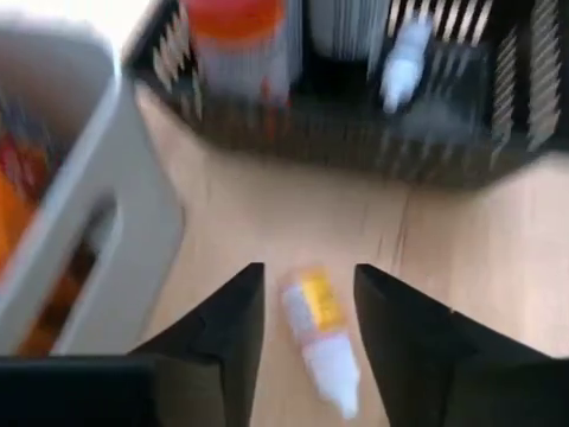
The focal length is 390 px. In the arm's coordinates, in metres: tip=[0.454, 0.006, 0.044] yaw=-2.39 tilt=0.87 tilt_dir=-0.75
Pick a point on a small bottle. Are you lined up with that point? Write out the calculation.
Small bottle: pixel (312, 307)
Where the gripper would land if lowered straight down: (313, 323)
Gap right in the picture ≈ 0.000 m
Gap up in the picture ≈ 0.006 m
Picture right, in the arm's axes = (cos(yaw), sin(yaw)) = (cos(-2.39), sin(-2.39)) = (-0.731, -0.683)
Picture up, in the arm's axes = (-sin(yaw), cos(yaw)) = (0.683, -0.731)
Move = gap right · picture right + gap up · picture up = 0.000 · (-0.731, -0.683) + 0.006 · (0.683, -0.731) = (0.004, -0.004) m
Target = tip + move = (0.454, 0.006) + (0.004, -0.004) = (0.458, 0.002) m
Distance to move = √(0.004² + (-0.004)²) = 0.006 m
Lined up (within 0.02 m)? 0.006 < 0.02, so yes
